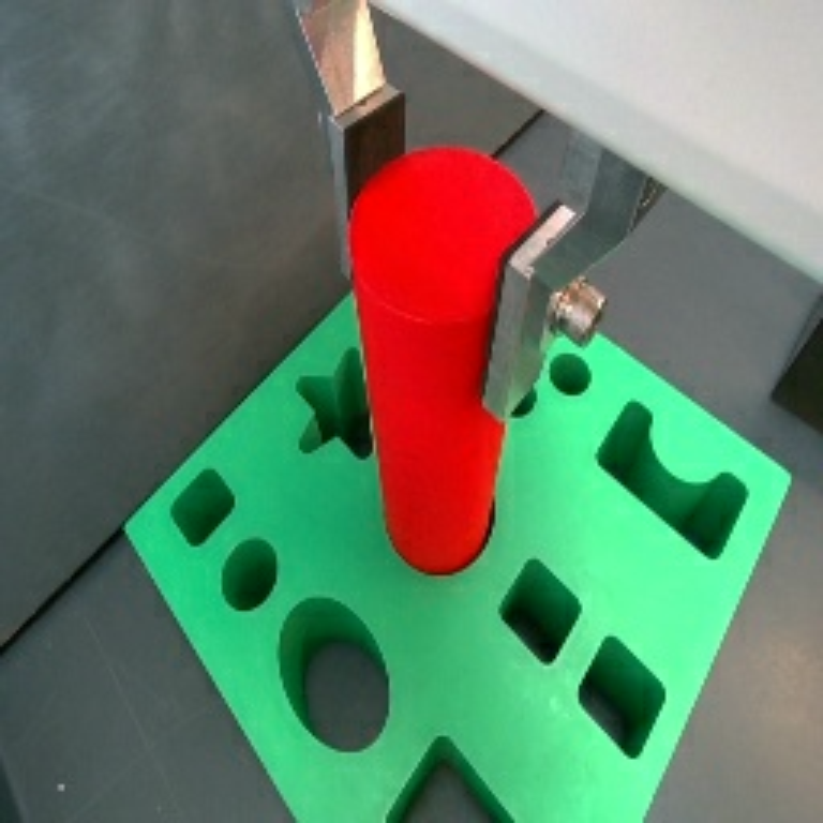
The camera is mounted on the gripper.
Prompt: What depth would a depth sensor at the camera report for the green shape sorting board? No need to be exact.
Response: Depth: 0.20 m.

